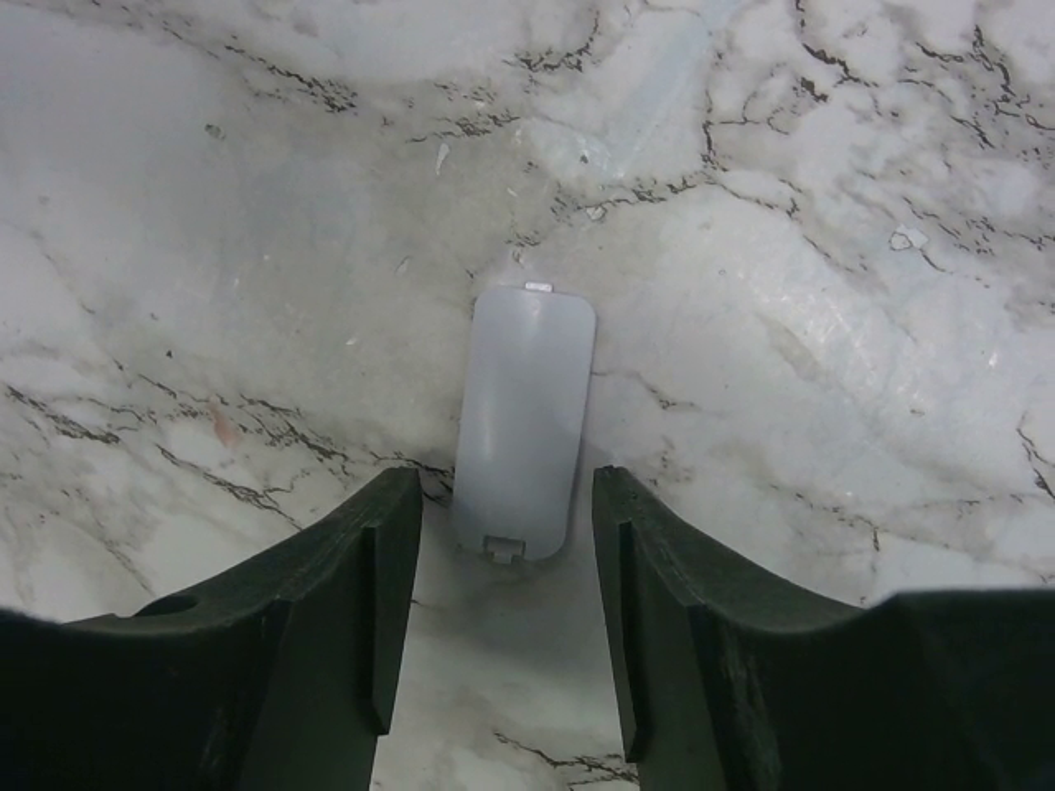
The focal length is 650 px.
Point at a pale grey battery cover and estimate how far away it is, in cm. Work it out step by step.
Location: (533, 336)
Edges: (505, 561), (538, 290)
Size in pixels = sqrt((538 - 505)**2 + (561 - 290)**2) = 273 px
Physical size ~ 6.5 cm
Distance = focal length * physical size / size in pixels = 650 * 6.5 / 273 = 15.5 cm
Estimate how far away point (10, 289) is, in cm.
15.5
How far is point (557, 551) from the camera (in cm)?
15.8
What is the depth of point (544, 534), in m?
0.154
